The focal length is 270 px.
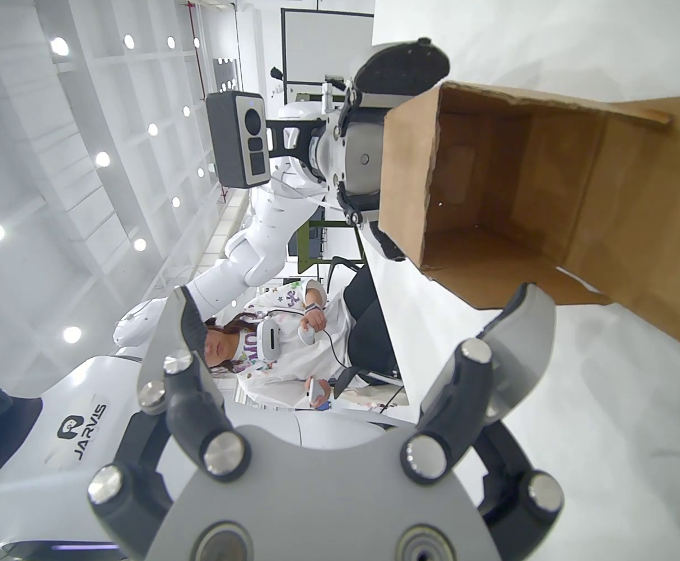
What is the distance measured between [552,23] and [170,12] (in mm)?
7700

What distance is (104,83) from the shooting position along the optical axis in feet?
12.265

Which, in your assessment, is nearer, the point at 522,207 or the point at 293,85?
the point at 522,207

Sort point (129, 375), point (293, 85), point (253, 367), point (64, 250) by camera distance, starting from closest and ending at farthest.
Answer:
point (129, 375) → point (253, 367) → point (293, 85) → point (64, 250)

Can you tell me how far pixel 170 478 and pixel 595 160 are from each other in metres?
0.548

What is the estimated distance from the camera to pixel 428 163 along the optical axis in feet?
0.373

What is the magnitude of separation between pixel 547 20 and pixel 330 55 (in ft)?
5.060

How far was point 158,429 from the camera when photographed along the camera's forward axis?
0.247ft

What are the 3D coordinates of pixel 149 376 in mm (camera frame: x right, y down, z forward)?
(-59, 30, 82)

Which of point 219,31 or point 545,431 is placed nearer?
point 545,431

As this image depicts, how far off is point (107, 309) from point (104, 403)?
5.266 metres

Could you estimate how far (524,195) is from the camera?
15.8 cm

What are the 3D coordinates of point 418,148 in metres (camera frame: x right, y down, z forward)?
(0.037, -0.063, 0.121)

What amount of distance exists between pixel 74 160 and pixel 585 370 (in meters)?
5.862

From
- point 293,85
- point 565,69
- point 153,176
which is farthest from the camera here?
point 153,176

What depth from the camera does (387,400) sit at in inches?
40.91

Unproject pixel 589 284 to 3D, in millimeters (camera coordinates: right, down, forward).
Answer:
(122, 2, 124)

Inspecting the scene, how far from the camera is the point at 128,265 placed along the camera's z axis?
4.589m

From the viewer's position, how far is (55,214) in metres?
3.684

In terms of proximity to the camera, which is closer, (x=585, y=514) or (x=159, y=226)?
(x=585, y=514)

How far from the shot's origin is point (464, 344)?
0.079 m

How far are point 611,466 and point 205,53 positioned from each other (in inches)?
316.96

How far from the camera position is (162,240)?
5.229m
